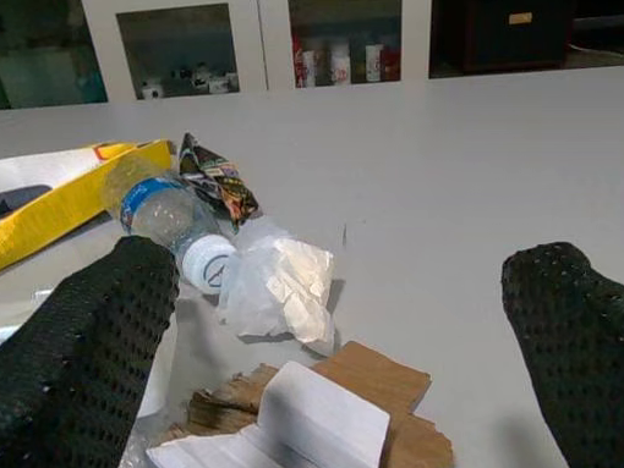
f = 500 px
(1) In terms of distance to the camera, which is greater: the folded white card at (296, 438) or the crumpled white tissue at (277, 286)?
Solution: The crumpled white tissue, it's more distant.
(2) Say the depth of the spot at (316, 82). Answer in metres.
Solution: Roughly 1.149m.
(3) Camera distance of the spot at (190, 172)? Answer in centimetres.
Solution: 33.5cm or so.
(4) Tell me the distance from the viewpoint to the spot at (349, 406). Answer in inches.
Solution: Maybe 6.2in.
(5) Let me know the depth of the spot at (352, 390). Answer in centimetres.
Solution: Maybe 19.9cm.
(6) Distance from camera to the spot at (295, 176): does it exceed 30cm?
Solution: Yes
